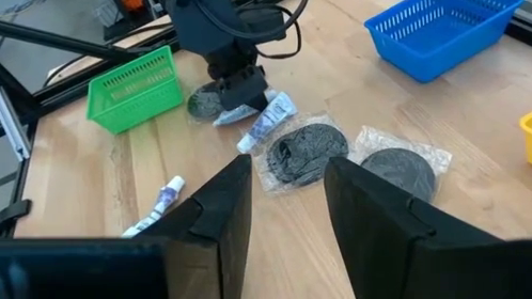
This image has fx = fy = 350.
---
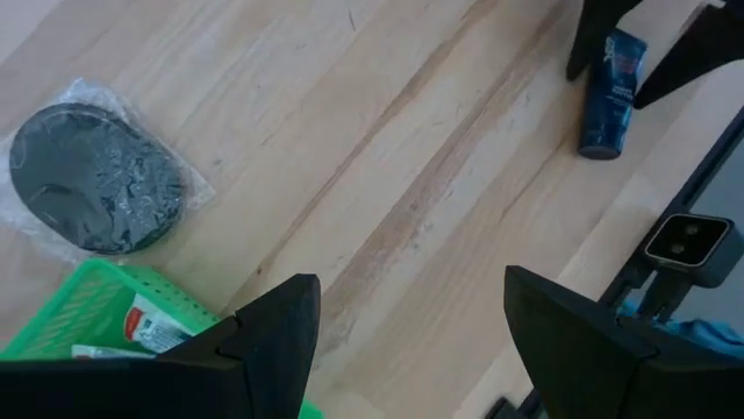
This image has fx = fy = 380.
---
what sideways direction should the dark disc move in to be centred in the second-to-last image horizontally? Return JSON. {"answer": "left"}
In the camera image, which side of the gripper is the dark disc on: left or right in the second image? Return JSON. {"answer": "left"}
